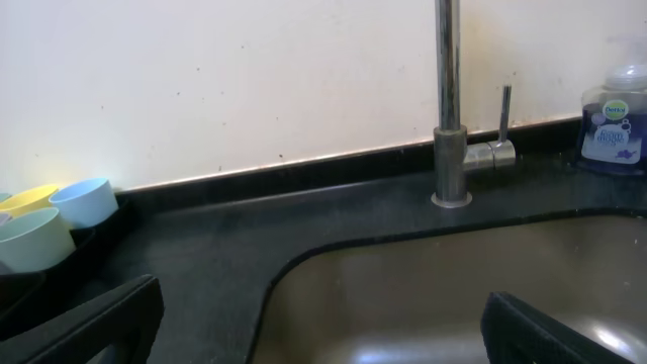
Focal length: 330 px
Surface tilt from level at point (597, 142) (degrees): 84
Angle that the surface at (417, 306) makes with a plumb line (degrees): 5
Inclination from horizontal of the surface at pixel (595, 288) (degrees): 79
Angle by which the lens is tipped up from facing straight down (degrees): 63
